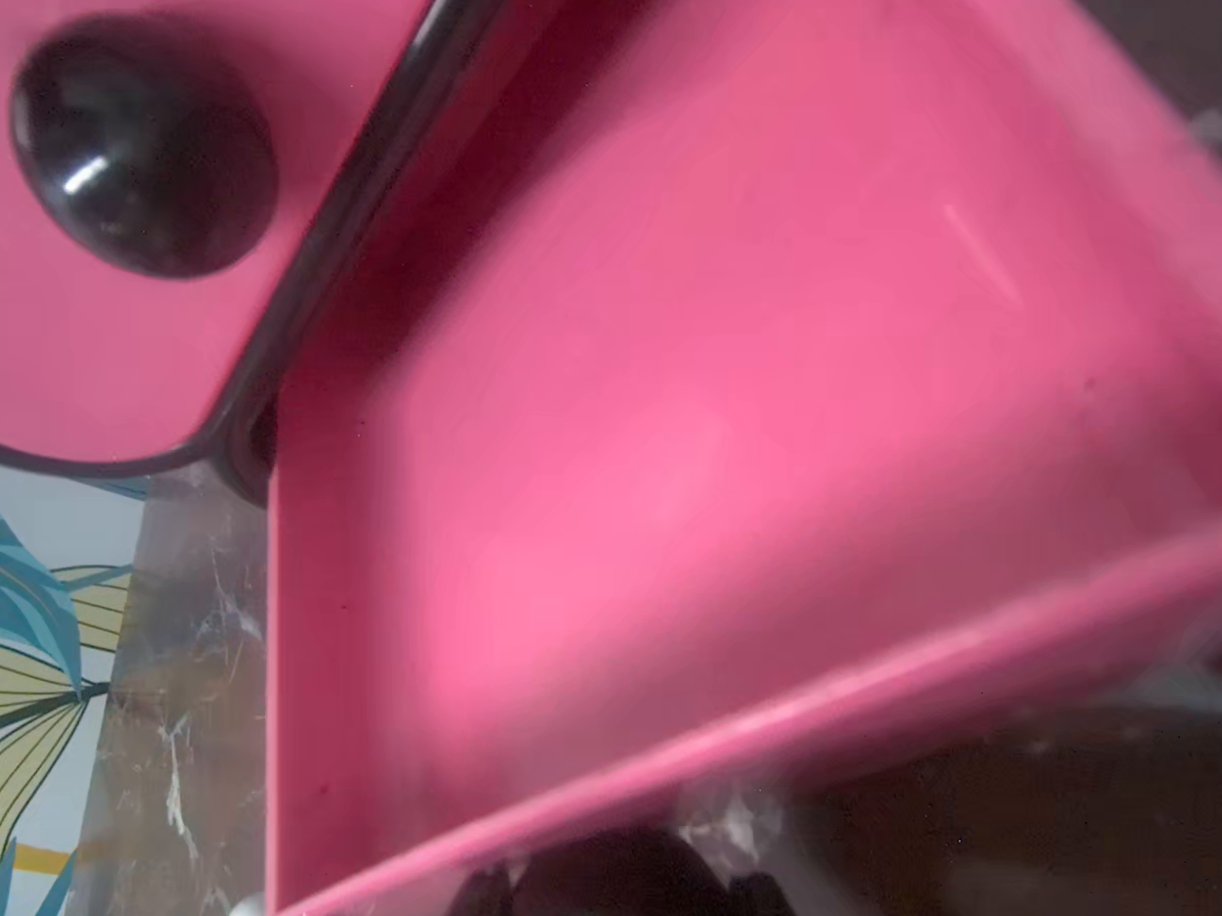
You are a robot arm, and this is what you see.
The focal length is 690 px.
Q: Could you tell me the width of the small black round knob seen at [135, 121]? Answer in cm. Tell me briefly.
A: The small black round knob seen at [135, 121] is approximately 2.9 cm in width.
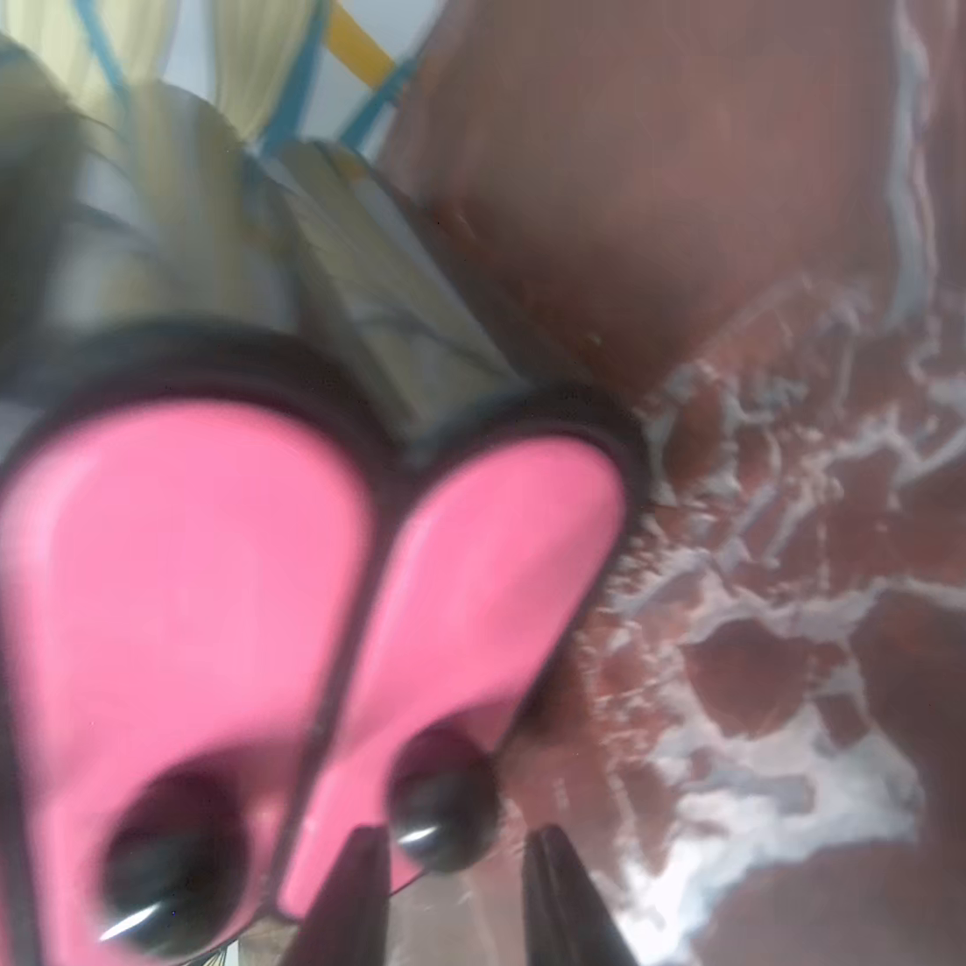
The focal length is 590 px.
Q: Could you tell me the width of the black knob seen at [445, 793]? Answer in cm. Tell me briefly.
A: The black knob seen at [445, 793] is approximately 2.7 cm in width.
